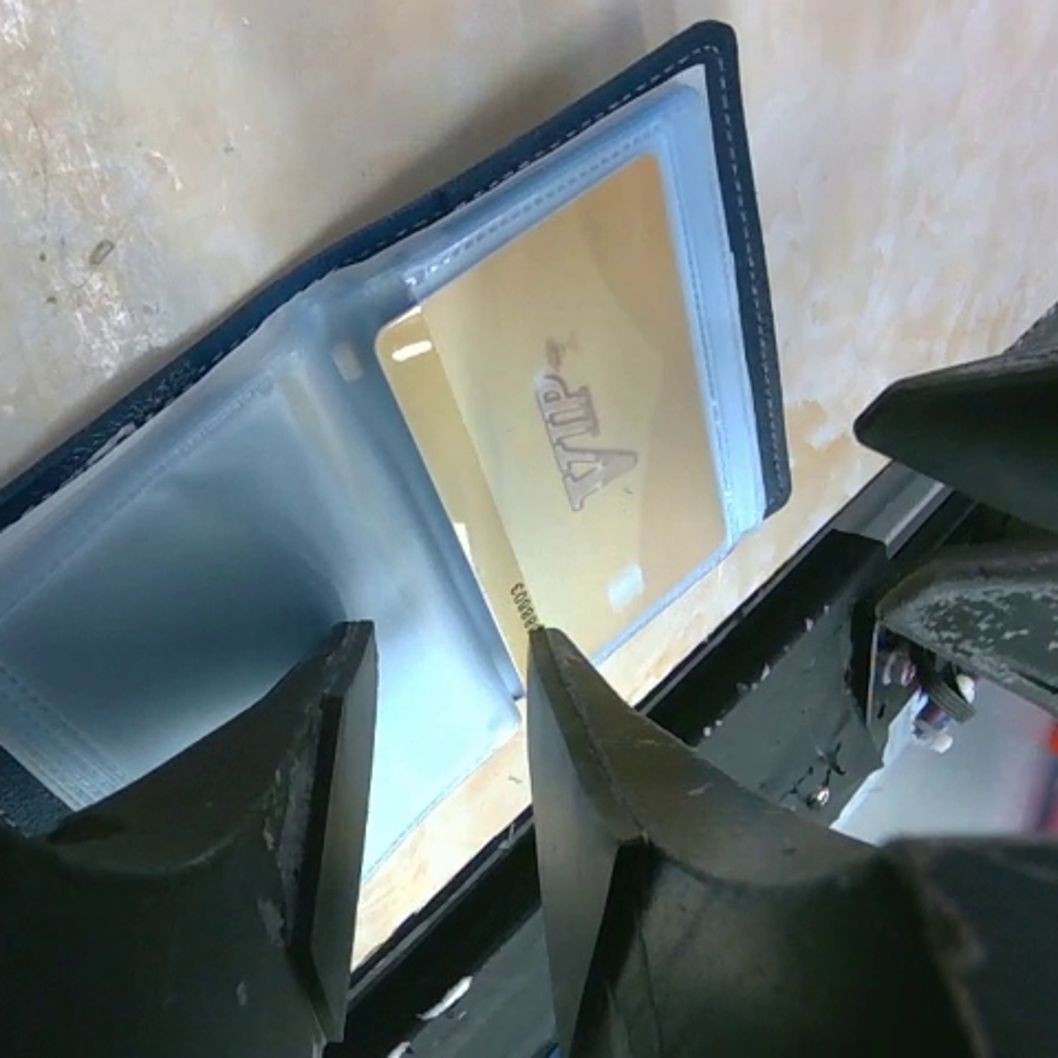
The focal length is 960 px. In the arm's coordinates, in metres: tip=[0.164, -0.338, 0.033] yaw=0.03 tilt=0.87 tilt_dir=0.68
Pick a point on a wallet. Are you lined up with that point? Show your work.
Wallet: at (450, 452)
Where the gripper would land, going straight down: (404, 632)
Error right in the image: about 0.007 m
Error up in the image: about 0.031 m
Image right, in the arm's axes = (cos(yaw), sin(yaw)) = (cos(0.03), sin(0.03)) = (1.000, 0.030)
Image up, in the arm's axes = (-sin(yaw), cos(yaw)) = (-0.030, 1.000)
Move = error right * image right + error up * image up = 0.007 * (1.000, 0.030) + 0.031 * (-0.030, 1.000) = (0.006, 0.031) m
Goal = tip + move = (0.164, -0.338) + (0.006, 0.031) = (0.170, -0.307) m
Length of the move = sqrt(0.006^2 + 0.031^2) = 0.032 m
Lined up (within 0.02 m)? 0.032 >= 0.02, so no
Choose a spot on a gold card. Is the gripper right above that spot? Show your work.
Gold card: at (541, 373)
Where the gripper would land, going straight down: (404, 632)
Error right in the image: about 0.022 m
Error up in the image: about 0.041 m
Image right, in the arm's axes = (cos(yaw), sin(yaw)) = (cos(0.03), sin(0.03)) = (1.000, 0.030)
Image up, in the arm's axes = (-sin(yaw), cos(yaw)) = (-0.030, 1.000)
Move = error right * image right + error up * image up = 0.022 * (1.000, 0.030) + 0.041 * (-0.030, 1.000) = (0.021, 0.042) m
Goal = tip + move = (0.164, -0.338) + (0.021, 0.042) = (0.185, -0.296) m
Length of the move = sqrt(0.021^2 + 0.042^2) = 0.047 m
Lined up (within 0.02 m)? 0.047 >= 0.02, so no
